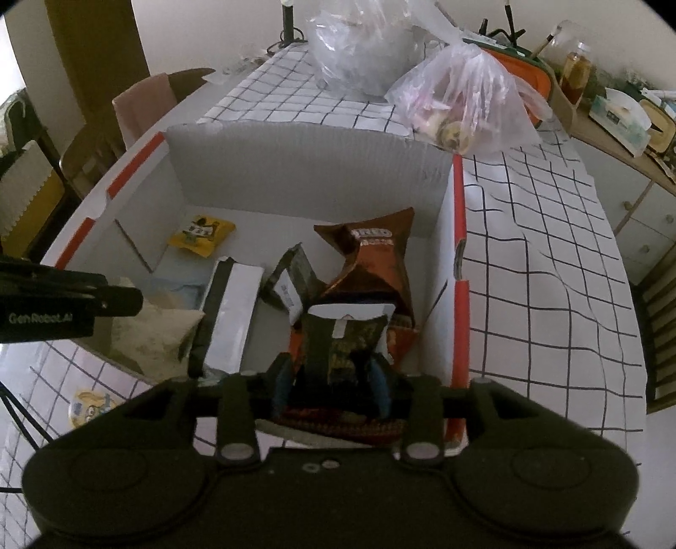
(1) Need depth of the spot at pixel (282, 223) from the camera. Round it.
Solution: 32 centimetres.
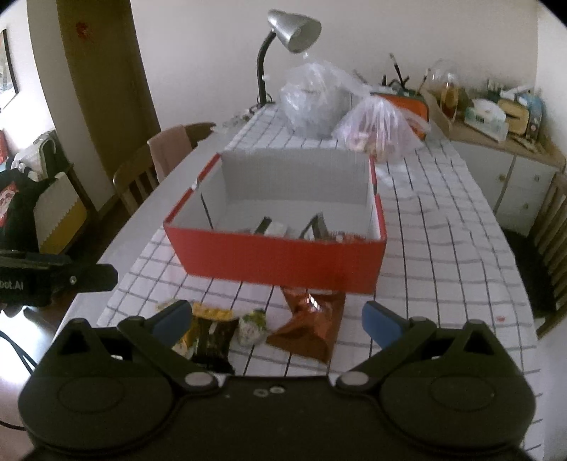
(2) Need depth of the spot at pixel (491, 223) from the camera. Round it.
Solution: 40 centimetres.
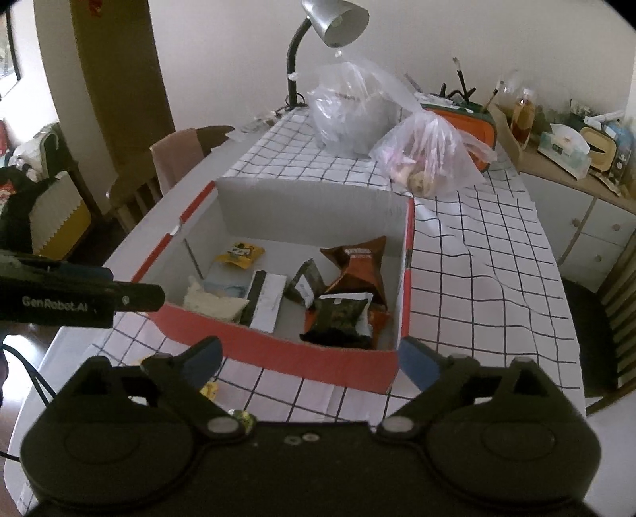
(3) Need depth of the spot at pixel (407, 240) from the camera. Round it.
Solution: 30 centimetres.
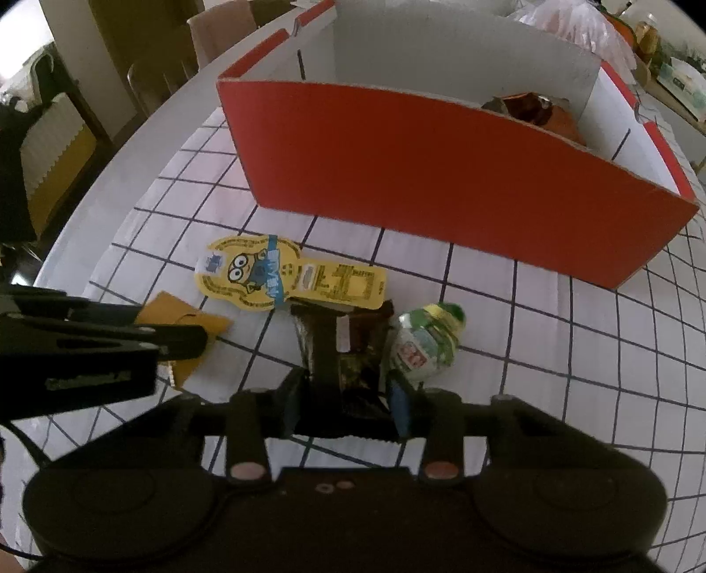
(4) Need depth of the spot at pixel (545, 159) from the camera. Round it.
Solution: 12 centimetres.
